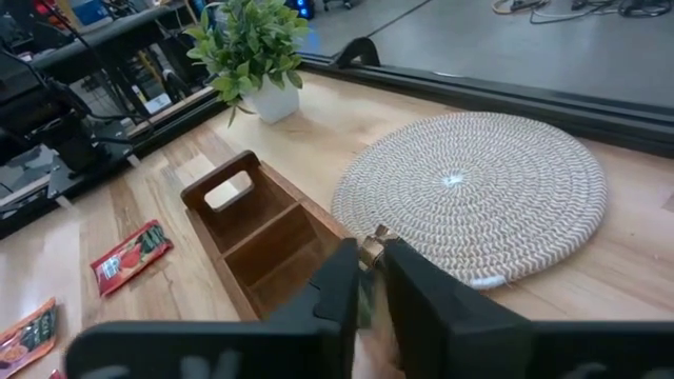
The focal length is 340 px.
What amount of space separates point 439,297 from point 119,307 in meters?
0.32

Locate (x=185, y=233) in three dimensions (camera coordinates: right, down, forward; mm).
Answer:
(-155, 42, 346)

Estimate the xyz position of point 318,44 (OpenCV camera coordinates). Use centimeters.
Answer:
(-21.2, -158.1, 367.1)

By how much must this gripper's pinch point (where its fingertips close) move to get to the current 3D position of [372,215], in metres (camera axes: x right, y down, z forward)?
(0.016, 0.000, 0.163)

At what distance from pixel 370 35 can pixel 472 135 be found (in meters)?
3.38

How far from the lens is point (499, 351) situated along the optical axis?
0.146ft

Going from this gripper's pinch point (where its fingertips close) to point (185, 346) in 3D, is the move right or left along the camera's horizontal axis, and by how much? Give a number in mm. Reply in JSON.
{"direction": "left", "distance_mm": 27}

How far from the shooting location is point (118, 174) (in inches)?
20.21

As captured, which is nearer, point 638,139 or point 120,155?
point 638,139

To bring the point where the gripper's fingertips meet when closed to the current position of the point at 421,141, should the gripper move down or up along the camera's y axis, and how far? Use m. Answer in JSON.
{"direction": "up", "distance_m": 0.066}

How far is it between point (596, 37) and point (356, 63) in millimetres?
2288

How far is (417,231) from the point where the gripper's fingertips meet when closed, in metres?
0.14

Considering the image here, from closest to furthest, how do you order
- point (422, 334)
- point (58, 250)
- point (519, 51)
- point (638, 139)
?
point (422, 334) < point (638, 139) < point (58, 250) < point (519, 51)

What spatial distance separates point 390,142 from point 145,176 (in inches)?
13.78

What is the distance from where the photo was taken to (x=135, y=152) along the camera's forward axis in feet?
1.72

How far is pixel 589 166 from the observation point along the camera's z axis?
239mm

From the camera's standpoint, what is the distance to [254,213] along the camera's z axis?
0.31m

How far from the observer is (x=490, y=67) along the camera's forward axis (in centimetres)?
216.4

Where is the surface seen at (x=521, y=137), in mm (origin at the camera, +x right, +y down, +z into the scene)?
(154, -46, 286)

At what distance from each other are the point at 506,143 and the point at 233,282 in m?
0.24

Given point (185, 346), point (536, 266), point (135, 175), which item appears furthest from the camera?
point (135, 175)

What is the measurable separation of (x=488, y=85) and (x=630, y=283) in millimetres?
226

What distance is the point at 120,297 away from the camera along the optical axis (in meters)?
0.30

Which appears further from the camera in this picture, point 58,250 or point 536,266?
point 58,250

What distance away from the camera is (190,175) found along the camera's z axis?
0.44 m

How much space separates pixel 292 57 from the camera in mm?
416

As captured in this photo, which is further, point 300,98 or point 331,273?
point 300,98
